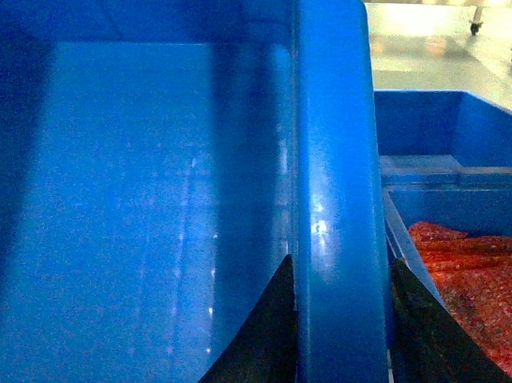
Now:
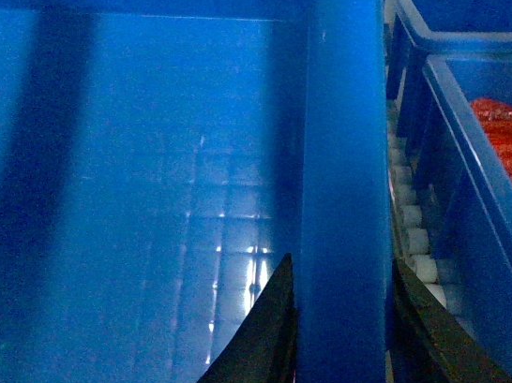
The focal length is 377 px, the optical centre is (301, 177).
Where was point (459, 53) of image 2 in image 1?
[399, 185]
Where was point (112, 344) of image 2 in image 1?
out of view
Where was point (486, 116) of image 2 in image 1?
[428, 236]
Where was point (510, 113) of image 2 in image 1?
[447, 233]
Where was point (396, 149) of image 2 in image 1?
hidden
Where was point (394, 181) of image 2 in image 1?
hidden
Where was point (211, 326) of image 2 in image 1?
out of view
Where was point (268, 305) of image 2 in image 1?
on the gripper
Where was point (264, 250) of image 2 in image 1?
hidden
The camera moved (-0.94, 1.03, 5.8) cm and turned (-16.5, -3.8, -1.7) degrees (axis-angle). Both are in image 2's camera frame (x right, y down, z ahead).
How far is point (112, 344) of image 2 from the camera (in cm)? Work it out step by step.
Same point in image 1: out of view, so can't triangulate
Estimated depth: about 20.3 cm
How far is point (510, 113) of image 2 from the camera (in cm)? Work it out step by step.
Same point in image 1: (447, 233)
Lens distortion: small
Corrected for the turn = (447, 233) rotated by (16.5, 3.8, 1.7) degrees = (476, 129)
Shift in x = 476 - 510 = -34 px
Pixels from centre = 476 - 301 = 175 px
Depth = (focal length * move right - pixels from centre * move ahead) / shift = (377 * (-0.94) - 175 * 5.8) / (-34) = (-354.38 - 1015) / (-34) = -1369.38 / (-34) = 40.3 cm
